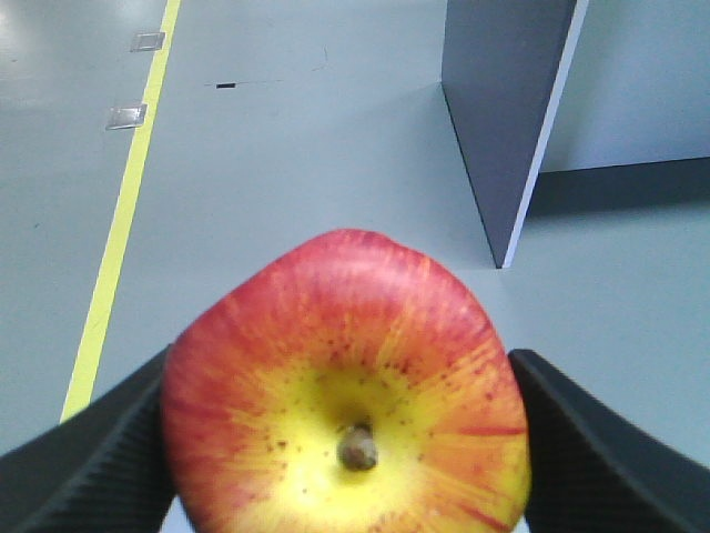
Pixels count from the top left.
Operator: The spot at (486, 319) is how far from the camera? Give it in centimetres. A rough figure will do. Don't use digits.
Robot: Eleven centimetres
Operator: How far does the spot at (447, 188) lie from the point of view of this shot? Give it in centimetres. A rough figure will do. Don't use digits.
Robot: One hundred fifty-two centimetres
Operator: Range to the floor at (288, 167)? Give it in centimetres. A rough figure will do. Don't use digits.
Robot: One hundred sixty centimetres
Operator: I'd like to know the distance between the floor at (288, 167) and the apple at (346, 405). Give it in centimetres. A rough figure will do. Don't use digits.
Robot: One hundred fifty-four centimetres
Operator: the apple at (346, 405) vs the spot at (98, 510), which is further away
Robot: The apple at (346, 405)
